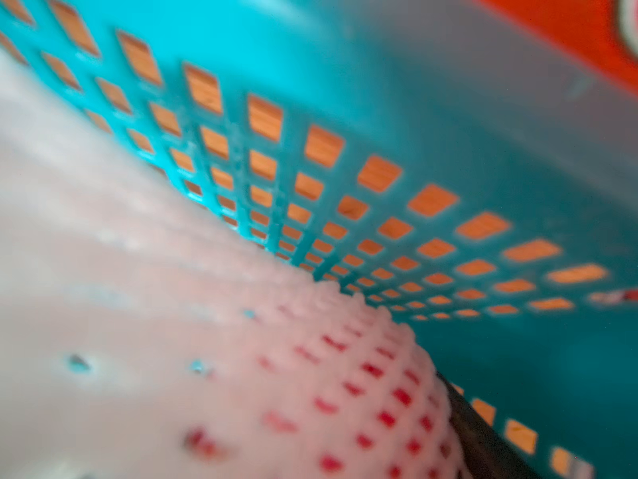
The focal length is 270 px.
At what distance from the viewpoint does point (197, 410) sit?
41mm

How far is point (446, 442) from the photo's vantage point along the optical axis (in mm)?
65

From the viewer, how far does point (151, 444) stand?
38 millimetres

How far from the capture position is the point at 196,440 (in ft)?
0.128

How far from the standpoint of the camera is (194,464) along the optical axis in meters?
0.051

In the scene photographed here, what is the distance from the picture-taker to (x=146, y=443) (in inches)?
1.50

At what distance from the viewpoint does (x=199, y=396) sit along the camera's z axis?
4.3 centimetres

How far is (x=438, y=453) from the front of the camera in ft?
0.204

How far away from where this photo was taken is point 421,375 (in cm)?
6.7

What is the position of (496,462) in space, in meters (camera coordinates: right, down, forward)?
(0.040, 0.046, 0.060)
